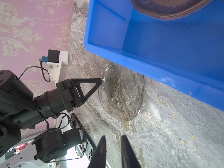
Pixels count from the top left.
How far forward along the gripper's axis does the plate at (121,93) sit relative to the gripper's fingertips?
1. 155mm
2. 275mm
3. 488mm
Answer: 1
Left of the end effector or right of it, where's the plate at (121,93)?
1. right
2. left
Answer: 1
